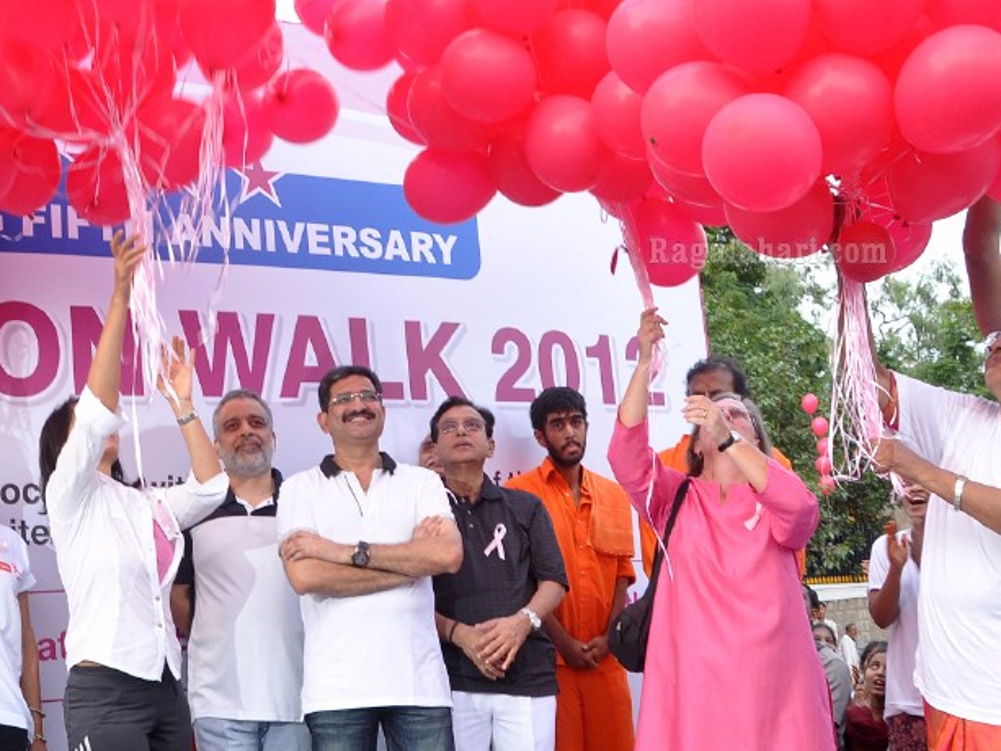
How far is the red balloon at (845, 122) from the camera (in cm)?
265.4
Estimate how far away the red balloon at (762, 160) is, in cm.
260.2
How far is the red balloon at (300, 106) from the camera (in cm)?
369.9
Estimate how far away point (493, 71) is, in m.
3.205
